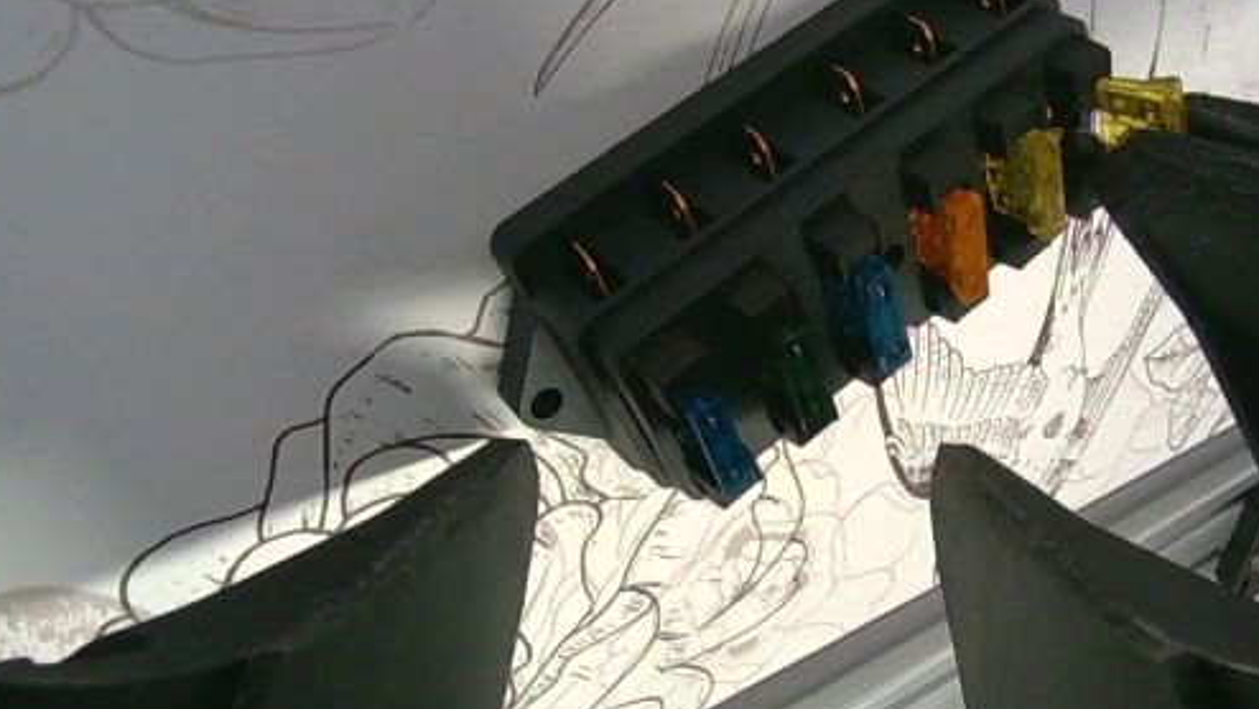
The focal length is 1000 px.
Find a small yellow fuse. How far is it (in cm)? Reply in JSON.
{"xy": [1028, 182], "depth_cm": 15.4}
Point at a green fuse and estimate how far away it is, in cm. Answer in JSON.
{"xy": [796, 386], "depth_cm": 14.1}
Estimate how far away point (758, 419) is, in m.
0.14
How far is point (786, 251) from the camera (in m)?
0.14
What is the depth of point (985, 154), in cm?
15.2
